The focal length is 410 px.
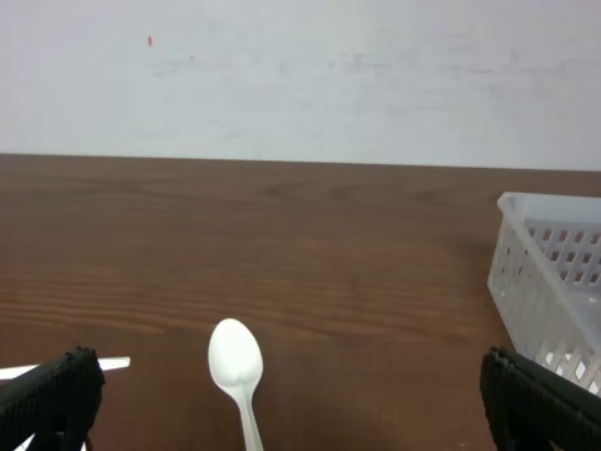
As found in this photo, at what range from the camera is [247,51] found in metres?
0.54

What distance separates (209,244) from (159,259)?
0.05 m

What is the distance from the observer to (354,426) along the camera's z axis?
261 mm

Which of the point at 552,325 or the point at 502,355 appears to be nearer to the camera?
the point at 502,355

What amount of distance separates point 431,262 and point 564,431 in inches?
14.00

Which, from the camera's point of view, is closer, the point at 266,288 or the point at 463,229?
the point at 266,288

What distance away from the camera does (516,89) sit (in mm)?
554

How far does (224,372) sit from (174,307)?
0.09 metres

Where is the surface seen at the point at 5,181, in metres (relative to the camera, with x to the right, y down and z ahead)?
(-0.402, -0.061, 0.538)

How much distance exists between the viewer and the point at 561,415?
2.75 inches

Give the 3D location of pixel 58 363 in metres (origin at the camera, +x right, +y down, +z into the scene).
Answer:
(-0.049, 0.028, 0.080)

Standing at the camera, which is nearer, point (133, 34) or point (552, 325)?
point (552, 325)

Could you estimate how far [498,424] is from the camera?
89 mm

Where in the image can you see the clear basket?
[585,288]

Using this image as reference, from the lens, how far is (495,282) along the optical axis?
365 millimetres

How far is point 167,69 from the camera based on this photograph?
55.4 centimetres

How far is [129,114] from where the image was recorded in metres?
0.59

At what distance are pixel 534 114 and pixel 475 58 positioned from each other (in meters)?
0.12
